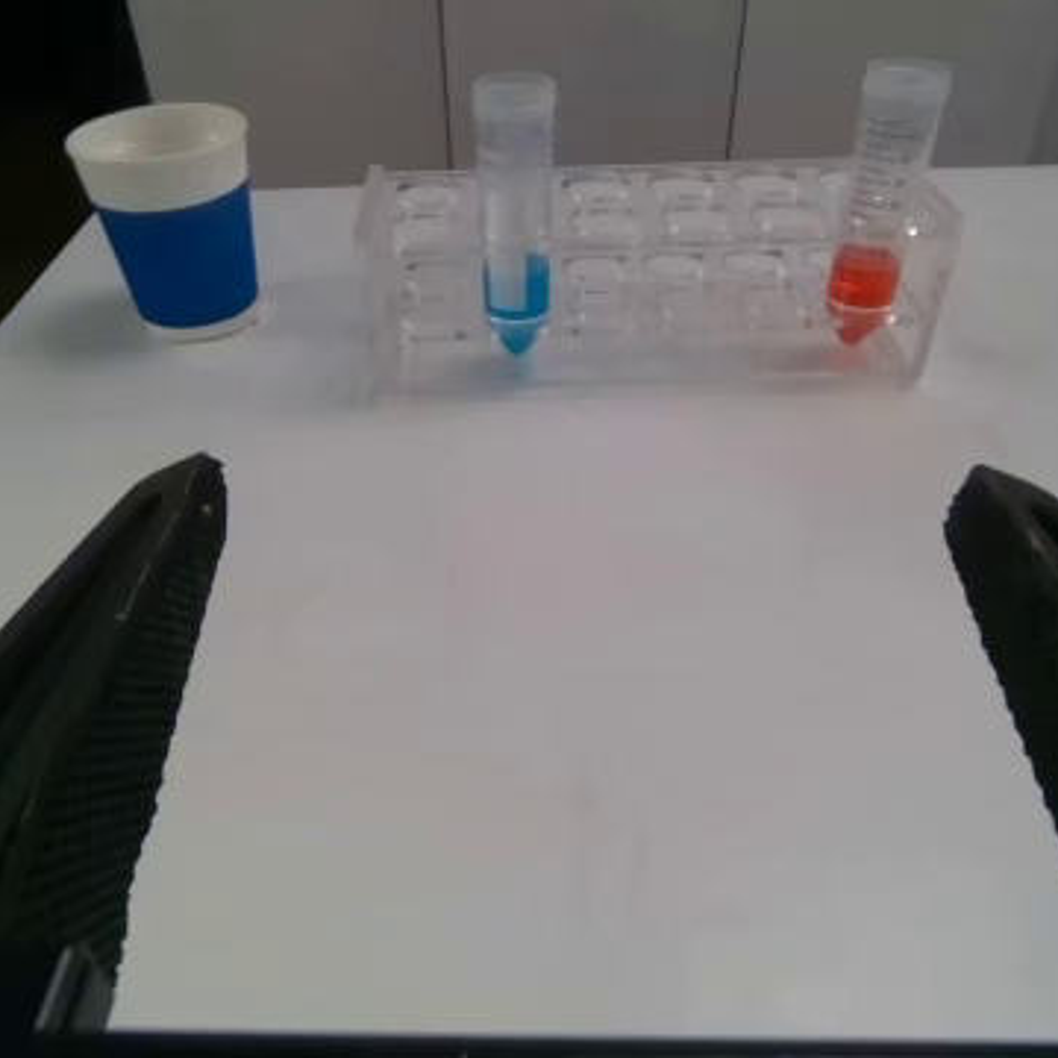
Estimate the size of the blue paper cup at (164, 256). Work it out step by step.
Real size ~ 10.8 cm
Opposite edges: (153, 108), (171, 339)
Apparent size = sqrt((171 - 153)**2 + (339 - 108)**2) = 232 px
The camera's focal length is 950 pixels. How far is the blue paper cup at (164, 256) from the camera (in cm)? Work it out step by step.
Distance from the camera = focal length * real size / apparent size = 950 * 10.8 / 232 = 44.2 cm
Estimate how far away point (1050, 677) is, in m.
0.095
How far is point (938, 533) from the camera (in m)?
0.339
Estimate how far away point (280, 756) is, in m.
0.276
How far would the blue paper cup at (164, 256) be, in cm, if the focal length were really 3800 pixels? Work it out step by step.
Distance from the camera = focal length * real size / apparent size = 3800 * 10.8 / 232 = 176.9 cm
